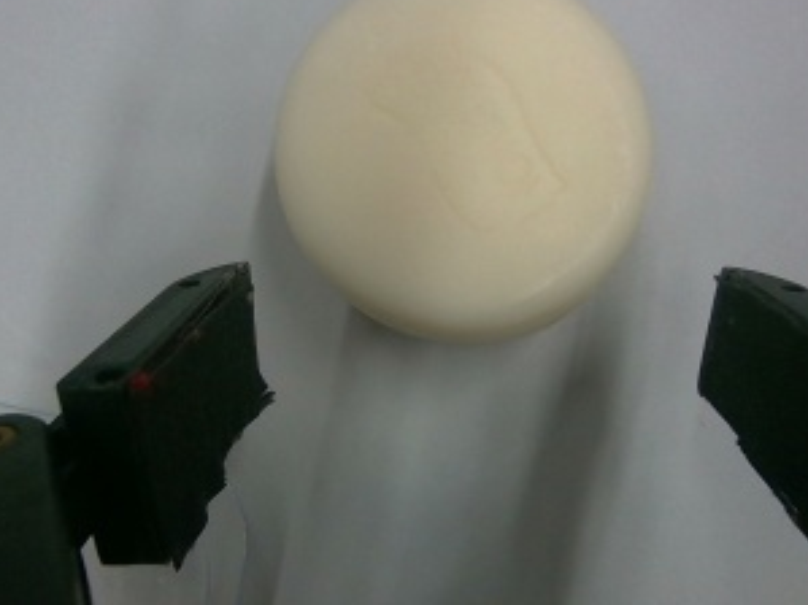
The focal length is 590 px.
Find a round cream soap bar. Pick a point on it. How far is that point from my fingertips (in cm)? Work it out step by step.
Where the fingertips would meet: at (477, 320), depth ~ 11.4 cm
Round cream soap bar: at (463, 147), depth ~ 9.5 cm
Forward = object depth - fingertip depth = 9.5 - 11.4 = -1.9 cm
Right of the fingertips ~ -0.4 cm
Down from the fingertips ~ -2.9 cm
Distance = sqrt(forward**2 + right**2 + down**2) = sqrt((-1.9)**2 + (-0.4)**2 + (-2.9)**2) = 3.5 cm
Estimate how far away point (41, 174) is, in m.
0.137
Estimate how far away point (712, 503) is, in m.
0.128
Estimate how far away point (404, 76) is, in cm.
9.7
